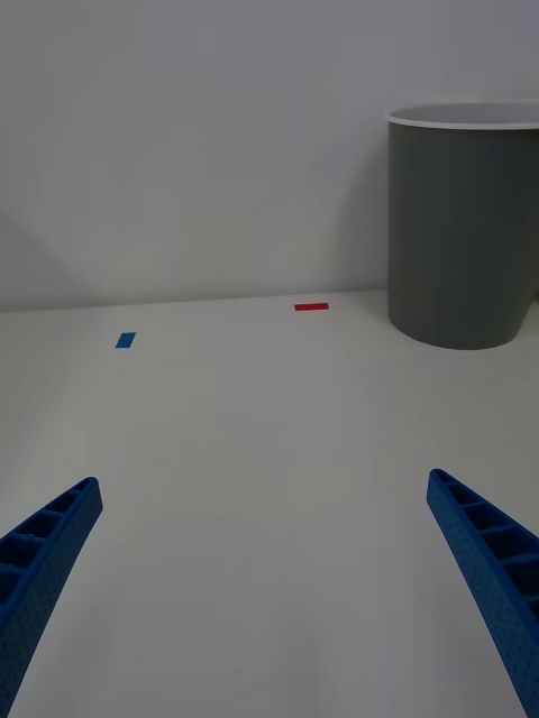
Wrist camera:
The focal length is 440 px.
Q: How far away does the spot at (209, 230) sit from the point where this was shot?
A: 60.6 cm.
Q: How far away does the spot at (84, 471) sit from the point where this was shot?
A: 37.2 cm.
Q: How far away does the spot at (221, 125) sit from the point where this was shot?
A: 53.4 cm.
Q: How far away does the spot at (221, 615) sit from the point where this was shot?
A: 26.9 cm.
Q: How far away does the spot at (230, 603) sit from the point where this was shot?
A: 27.4 cm.
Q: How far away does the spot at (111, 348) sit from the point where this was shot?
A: 54.5 cm.
